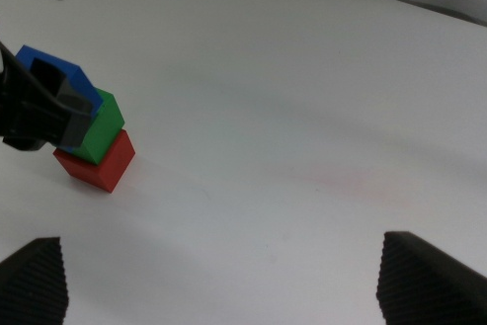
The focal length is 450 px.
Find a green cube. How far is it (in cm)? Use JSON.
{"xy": [101, 126], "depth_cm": 40.0}
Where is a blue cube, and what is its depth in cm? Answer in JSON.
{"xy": [77, 76], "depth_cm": 33.9}
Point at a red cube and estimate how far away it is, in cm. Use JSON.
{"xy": [98, 162], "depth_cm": 42.0}
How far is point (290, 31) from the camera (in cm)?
54.0
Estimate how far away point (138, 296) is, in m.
0.404
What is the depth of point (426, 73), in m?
0.503
